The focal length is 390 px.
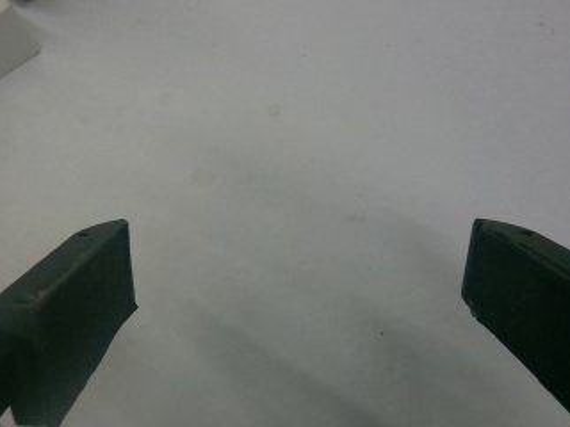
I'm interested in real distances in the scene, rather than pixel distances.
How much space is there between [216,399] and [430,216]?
0.092 meters

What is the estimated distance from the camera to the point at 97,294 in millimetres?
74

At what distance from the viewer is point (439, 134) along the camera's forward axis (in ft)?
0.511

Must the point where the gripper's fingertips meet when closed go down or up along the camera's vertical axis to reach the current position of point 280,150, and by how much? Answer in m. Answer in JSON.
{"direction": "up", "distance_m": 0.031}

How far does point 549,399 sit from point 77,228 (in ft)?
0.506

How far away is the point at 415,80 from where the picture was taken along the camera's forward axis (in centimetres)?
17.0

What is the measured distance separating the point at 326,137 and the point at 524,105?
3.28 inches

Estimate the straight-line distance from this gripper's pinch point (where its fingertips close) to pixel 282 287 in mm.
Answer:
21

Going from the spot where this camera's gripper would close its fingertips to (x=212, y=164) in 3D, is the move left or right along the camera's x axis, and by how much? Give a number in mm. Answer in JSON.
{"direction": "left", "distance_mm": 29}

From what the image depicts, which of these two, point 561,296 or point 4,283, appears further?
point 4,283

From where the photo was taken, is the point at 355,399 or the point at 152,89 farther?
the point at 152,89

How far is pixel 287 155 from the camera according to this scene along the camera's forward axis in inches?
5.87

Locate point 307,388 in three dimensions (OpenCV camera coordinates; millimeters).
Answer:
(6, 50, 110)

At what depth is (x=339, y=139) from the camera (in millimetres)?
153

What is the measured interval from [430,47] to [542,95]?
51mm

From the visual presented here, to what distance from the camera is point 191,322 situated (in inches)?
4.63

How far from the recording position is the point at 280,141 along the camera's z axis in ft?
0.499

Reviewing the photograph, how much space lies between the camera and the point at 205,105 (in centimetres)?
16.1

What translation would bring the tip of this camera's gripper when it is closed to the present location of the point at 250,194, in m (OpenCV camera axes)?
(-0.015, -0.013, 0.027)

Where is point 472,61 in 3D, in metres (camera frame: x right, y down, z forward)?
(0.083, -0.068, 0.176)

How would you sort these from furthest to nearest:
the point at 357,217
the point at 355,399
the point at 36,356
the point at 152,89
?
the point at 152,89 > the point at 357,217 > the point at 355,399 > the point at 36,356

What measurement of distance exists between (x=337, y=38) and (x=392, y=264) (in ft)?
0.370

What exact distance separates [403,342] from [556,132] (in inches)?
4.25

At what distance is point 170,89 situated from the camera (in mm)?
165

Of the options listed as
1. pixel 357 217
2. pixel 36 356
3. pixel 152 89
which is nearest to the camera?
pixel 36 356

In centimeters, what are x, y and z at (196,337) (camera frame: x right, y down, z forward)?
(-2.7, 3.7, 11.6)

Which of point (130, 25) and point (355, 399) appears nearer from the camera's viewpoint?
point (355, 399)
